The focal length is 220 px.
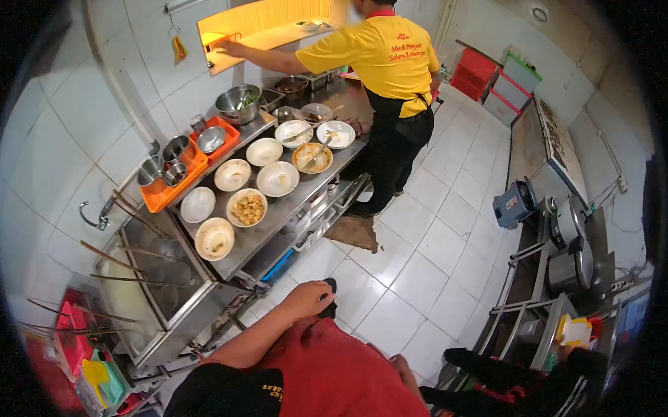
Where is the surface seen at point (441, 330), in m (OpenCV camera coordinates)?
(0.873, 0.976, 1.395)

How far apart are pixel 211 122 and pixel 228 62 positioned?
1.135 ft

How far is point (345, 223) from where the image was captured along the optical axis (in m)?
1.70

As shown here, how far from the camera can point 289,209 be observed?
2.721ft

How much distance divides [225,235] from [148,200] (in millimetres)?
378

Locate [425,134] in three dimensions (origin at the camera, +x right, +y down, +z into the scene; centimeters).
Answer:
(46.2, -37.5, 98.9)

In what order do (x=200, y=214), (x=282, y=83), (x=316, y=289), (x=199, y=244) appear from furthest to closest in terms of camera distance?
(x=282, y=83) > (x=200, y=214) > (x=199, y=244) > (x=316, y=289)

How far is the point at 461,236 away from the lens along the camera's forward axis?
177.9 cm

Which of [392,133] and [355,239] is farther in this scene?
[355,239]

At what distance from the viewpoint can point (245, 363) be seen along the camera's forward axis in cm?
33.2

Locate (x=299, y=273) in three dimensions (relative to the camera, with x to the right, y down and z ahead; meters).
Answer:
(-0.244, 0.466, 1.494)

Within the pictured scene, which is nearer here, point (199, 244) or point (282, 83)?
point (199, 244)

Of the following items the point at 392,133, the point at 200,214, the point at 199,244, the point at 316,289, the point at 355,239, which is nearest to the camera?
the point at 316,289

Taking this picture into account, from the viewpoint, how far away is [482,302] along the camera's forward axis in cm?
153.3

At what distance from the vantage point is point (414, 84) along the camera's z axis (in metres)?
0.71

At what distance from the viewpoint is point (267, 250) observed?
100.8 centimetres

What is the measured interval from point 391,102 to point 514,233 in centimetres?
223.1

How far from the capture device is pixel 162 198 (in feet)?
2.15

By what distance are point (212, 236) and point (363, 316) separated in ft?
3.91

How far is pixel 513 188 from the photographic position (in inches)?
66.91

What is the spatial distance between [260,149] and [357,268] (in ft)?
3.67

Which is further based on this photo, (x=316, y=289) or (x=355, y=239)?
(x=355, y=239)

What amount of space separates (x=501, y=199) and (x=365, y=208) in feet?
5.07
